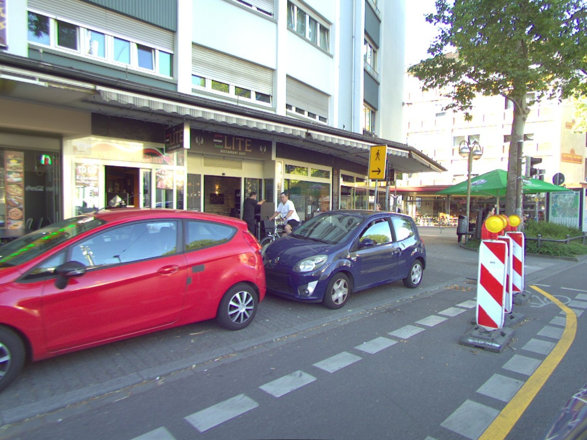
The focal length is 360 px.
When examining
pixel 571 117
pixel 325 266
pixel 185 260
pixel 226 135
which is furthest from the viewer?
pixel 571 117

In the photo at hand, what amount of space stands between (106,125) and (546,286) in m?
10.3

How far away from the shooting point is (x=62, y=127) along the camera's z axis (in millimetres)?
8027

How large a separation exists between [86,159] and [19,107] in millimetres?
1557

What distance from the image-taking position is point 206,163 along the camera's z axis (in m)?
11.3

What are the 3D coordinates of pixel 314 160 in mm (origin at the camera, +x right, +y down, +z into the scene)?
(827, -2195, 13937)

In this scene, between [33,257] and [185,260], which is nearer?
[33,257]

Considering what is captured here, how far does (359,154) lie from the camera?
15239 mm

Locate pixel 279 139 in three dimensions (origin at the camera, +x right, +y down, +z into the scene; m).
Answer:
(-0.48, -2.59, 12.20)

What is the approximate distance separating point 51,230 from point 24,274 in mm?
1056

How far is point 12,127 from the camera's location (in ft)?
24.5

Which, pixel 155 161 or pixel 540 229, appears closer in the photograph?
pixel 155 161

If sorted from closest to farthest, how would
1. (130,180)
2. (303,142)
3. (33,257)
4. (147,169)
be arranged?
(33,257), (147,169), (303,142), (130,180)

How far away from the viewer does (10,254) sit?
3328mm

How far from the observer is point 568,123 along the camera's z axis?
30.3 meters

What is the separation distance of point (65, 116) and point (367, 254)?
7226 millimetres

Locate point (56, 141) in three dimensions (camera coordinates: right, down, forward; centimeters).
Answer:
(-519, -166, 792)

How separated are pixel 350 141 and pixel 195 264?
825cm

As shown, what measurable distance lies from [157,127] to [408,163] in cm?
1363

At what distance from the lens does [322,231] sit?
6233mm

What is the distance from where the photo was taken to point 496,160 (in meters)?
32.3

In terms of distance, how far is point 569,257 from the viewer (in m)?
11.3

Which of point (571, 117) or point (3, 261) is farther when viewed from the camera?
point (571, 117)
